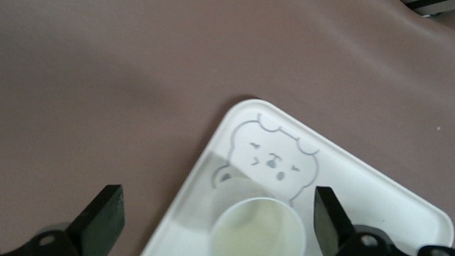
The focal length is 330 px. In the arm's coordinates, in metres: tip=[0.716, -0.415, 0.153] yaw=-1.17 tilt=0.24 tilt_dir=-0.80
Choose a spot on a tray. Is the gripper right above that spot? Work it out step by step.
Tray: at (259, 144)
Where the gripper would land: (193, 145)
Gap right in the picture ~ 0.066 m
Gap up in the picture ~ -0.002 m
Picture right, in the arm's axes = (cos(yaw), sin(yaw)) = (cos(-1.17), sin(-1.17)) = (0.390, -0.921)
Picture up, in the arm's axes = (-sin(yaw), cos(yaw)) = (0.921, 0.390)
Move = gap right * picture right + gap up * picture up = 0.066 * (0.390, -0.921) + (-0.002) * (0.921, 0.390) = (0.024, -0.062) m
New position = tip + move = (0.716, -0.415) + (0.024, -0.062) = (0.740, -0.477) m
Length of the move = sqrt(0.024**2 + (-0.062)**2) = 0.066 m
Lined up (within 0.02 m)? 0.066 >= 0.02, so no
